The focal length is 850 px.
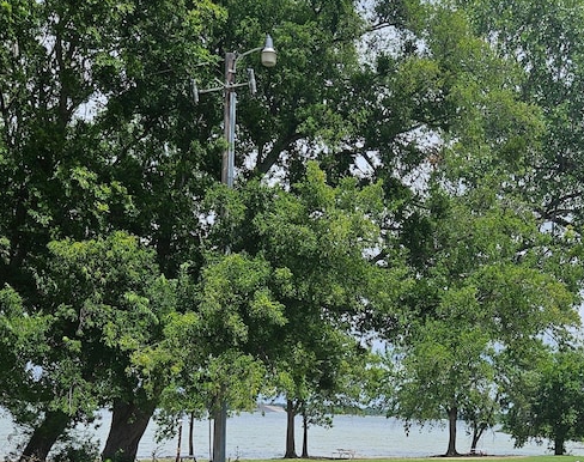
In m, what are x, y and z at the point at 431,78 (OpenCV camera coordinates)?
(3.18, -3.48, 19.55)

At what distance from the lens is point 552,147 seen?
2598 centimetres

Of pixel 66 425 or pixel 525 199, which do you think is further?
pixel 525 199

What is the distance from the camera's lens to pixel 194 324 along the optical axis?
50.8 ft

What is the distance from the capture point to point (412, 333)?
742 inches

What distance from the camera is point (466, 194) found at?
20924 millimetres

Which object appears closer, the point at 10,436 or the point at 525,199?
the point at 10,436

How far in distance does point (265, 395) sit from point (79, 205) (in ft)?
18.9

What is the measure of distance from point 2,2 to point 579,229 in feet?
55.6

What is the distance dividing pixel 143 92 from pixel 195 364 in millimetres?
6825

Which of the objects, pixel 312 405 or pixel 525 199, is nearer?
pixel 312 405

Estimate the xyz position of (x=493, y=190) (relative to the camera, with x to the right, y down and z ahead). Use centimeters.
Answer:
(491, -98, 2094)

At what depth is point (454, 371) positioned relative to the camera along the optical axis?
1795 centimetres

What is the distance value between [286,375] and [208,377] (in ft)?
4.52

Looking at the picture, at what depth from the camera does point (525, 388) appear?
4274 cm

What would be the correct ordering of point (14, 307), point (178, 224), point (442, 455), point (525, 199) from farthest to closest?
point (442, 455) > point (525, 199) > point (178, 224) > point (14, 307)

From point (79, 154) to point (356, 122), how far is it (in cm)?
642

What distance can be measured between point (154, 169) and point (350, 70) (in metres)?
5.14

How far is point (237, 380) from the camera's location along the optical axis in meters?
14.7

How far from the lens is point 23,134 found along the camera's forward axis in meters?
18.3

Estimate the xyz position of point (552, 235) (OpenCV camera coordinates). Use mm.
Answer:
(7216, 116, 23891)

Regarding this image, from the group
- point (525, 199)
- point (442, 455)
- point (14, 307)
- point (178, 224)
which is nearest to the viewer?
point (14, 307)

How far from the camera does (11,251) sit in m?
18.3
